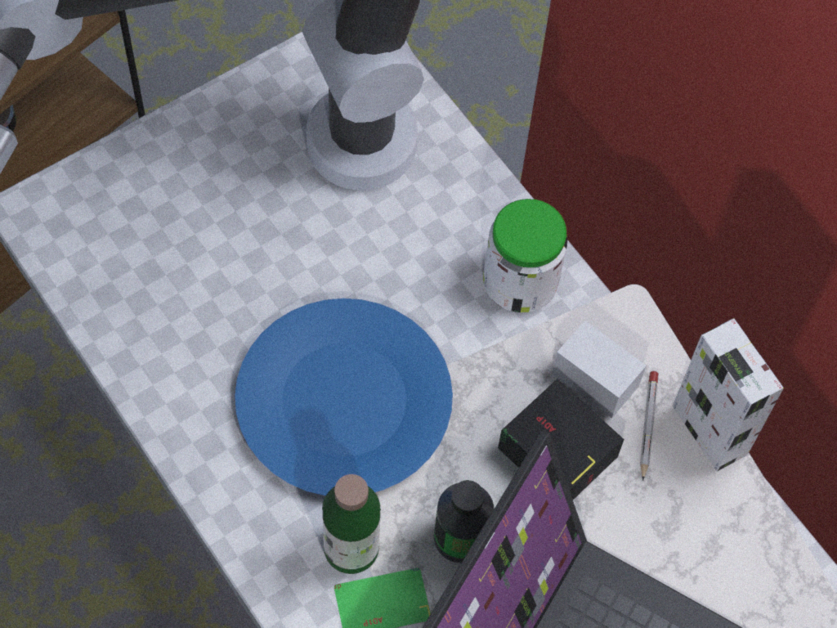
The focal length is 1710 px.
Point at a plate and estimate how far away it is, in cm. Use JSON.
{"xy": [343, 395], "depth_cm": 174.5}
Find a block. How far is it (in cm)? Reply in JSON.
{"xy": [598, 369], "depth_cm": 171.5}
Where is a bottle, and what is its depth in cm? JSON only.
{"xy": [351, 525], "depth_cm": 155.8}
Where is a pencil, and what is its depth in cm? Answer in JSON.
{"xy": [648, 422], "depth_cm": 173.8}
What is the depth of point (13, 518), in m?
2.646
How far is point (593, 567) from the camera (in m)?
1.662
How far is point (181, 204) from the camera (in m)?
1.845
